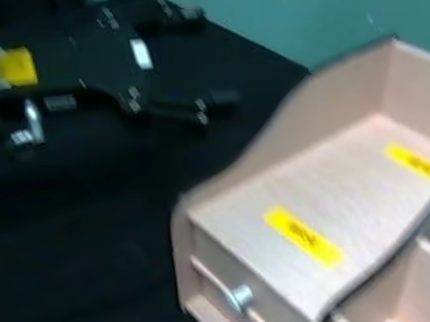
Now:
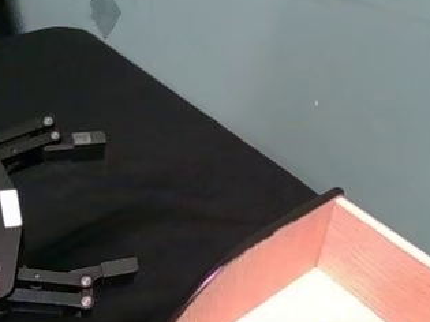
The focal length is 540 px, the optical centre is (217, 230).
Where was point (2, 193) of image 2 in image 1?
[134, 44]
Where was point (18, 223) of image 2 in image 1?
[148, 65]
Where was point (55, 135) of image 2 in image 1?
[168, 11]
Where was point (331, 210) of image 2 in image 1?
[389, 54]
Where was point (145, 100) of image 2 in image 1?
[213, 41]
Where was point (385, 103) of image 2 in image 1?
out of view
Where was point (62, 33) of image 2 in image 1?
out of view
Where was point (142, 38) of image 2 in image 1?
out of view
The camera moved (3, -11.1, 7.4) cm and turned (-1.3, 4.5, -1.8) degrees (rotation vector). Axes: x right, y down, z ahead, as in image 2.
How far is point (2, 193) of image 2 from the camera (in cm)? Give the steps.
Match in image 1: (134, 44)
Lens distortion: small
Corrected for the turn = (134, 44) rotated by (1.3, -4.5, 1.8) degrees = (95, 24)
Disparity in y = 24 - 193 = -169 px
Pixels from centre = 24 - 230 = -206 px
Depth = (focal length * move down - pixels from centre * move ahead) / disparity = (540 * (-11.1) - (-206) * 7.4) / (-169) = (-5994 - (-1524.4)) / (-169) = -4469.6 / (-169) = 26.4 cm
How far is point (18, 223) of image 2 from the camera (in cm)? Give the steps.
Match in image 1: (148, 65)
Lens distortion: small
Corrected for the turn = (148, 65) rotated by (1.3, -4.5, 1.8) degrees = (109, 46)
Disparity in y = 46 - 223 = -177 px
Pixels from centre = 46 - 230 = -184 px
Depth = (focal length * move down - pixels from centre * move ahead) / disparity = (540 * (-11.1) - (-184) * 7.4) / (-177) = (-5994 - (-1361.6)) / (-177) = -4632.4 / (-177) = 26.2 cm
